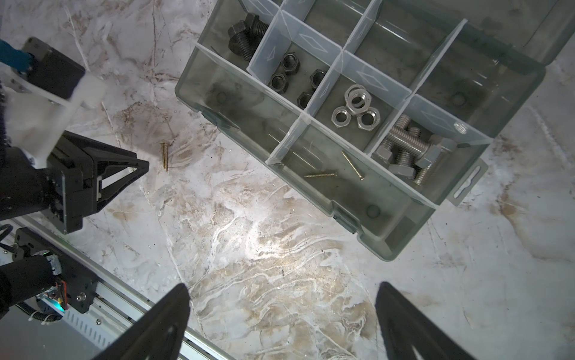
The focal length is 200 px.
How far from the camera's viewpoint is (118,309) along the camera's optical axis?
351 millimetres

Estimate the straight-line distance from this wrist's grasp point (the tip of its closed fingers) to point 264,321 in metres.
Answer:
0.235

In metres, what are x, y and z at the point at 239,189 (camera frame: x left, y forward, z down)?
(0.062, 0.280, 0.014)

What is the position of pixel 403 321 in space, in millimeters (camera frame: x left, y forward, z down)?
(-44, 74, 49)

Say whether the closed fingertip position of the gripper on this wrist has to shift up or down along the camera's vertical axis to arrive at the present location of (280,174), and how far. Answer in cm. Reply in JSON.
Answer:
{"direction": "up", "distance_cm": 5.5}

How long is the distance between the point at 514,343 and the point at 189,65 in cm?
45.9

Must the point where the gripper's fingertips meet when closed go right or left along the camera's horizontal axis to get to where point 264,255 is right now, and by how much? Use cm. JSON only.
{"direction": "left", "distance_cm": 2.5}

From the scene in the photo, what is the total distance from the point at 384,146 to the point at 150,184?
33.5 cm

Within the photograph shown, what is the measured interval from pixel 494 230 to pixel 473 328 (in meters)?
0.106

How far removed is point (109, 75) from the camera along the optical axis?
0.322 metres

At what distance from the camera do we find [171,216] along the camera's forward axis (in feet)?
1.017

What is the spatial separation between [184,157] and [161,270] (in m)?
0.174

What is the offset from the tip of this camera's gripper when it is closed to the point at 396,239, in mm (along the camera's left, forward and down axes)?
(-117, 113, 8)

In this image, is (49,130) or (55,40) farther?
(55,40)

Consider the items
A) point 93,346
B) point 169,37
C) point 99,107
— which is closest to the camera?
point 169,37

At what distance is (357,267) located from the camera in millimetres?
249

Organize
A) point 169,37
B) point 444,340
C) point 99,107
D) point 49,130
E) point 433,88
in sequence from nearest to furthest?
1. point 444,340
2. point 49,130
3. point 433,88
4. point 169,37
5. point 99,107

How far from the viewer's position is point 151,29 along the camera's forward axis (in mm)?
298

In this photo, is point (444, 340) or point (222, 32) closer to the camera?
point (444, 340)

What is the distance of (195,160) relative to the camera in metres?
0.294

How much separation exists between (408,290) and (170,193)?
13.54 inches

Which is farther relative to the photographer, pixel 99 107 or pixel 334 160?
pixel 99 107

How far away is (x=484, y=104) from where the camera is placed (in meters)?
0.207

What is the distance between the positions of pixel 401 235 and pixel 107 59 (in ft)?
1.562

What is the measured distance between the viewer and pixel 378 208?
0.238 meters

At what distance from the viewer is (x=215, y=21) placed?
22.9cm

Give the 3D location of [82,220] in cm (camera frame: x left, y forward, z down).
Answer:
(19.7, 19.7, 3.8)
